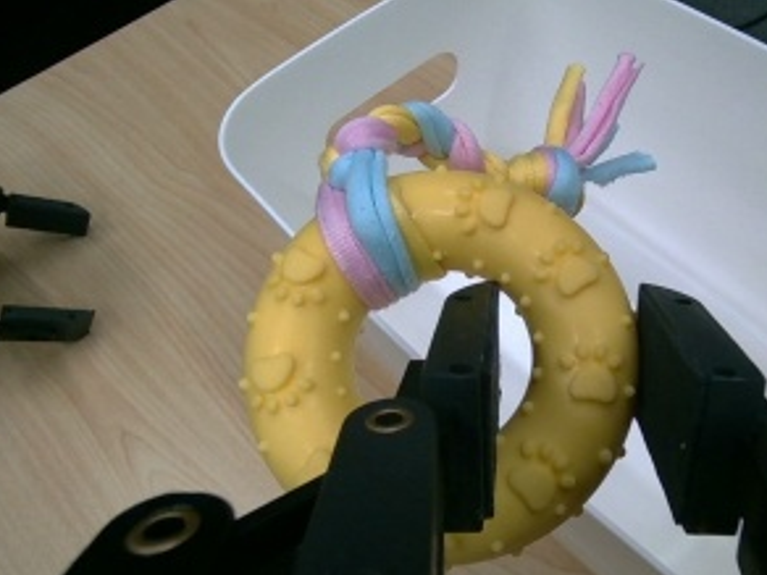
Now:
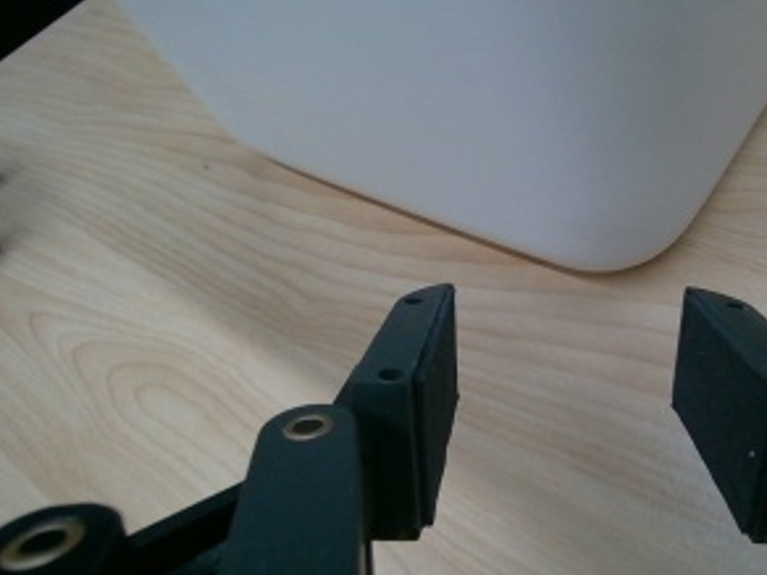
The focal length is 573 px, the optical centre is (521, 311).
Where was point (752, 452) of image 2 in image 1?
on the gripper
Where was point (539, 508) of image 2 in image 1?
out of view
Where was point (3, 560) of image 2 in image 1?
on the gripper
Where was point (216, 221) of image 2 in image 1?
hidden
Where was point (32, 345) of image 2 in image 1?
[125, 471]
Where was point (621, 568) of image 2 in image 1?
out of view
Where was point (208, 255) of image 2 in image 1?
hidden
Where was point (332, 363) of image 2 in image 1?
out of view
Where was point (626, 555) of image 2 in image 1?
out of view
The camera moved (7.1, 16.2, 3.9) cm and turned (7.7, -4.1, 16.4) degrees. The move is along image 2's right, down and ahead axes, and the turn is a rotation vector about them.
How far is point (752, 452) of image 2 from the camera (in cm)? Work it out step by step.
Same point in image 1: it moves with the camera, so can't triangulate
Estimated depth ≈ 7.8 cm
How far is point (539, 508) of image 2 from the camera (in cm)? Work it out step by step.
Same point in image 1: out of view, so can't triangulate
Estimated depth ≈ 16.1 cm
